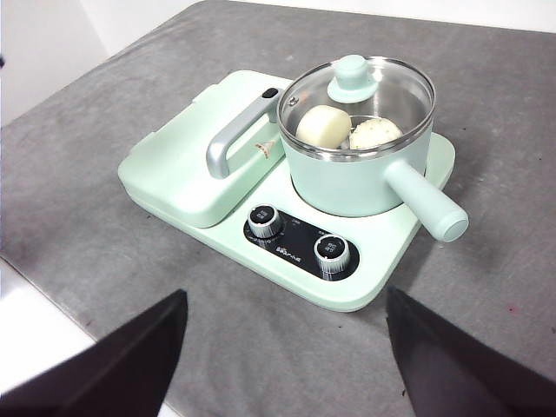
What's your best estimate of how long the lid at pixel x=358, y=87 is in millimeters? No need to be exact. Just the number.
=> 152
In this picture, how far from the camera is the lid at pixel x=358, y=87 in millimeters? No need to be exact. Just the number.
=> 373
